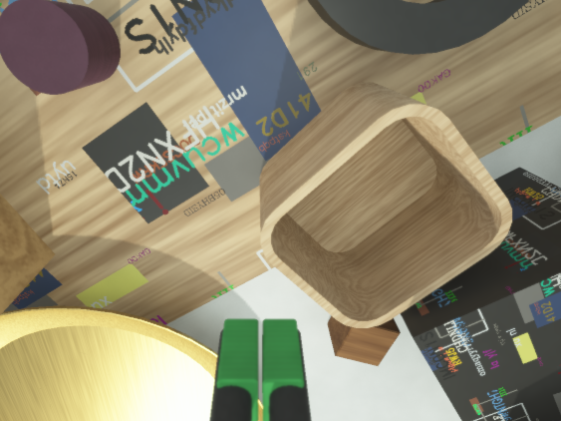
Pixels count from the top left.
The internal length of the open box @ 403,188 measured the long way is 8 cm.
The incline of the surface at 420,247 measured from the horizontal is 90 degrees.
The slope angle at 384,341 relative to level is 0 degrees.
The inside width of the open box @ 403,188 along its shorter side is 7 cm.
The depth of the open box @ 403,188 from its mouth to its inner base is 6 cm.
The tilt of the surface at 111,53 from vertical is 0 degrees.
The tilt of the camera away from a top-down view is 26 degrees.
